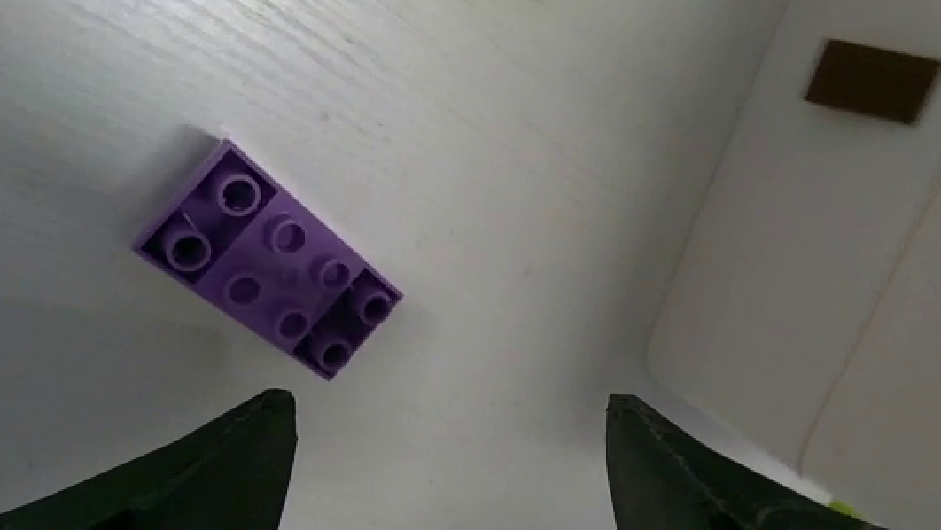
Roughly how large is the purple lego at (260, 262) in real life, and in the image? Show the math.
True size ~ 5.9 cm
Edges: (183, 196), (358, 346)
Size in the image = sqrt((358 - 183)**2 + (346 - 196)**2) = 230 px
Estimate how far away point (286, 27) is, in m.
0.162
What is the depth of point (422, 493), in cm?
25.9
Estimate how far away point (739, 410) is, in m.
0.248
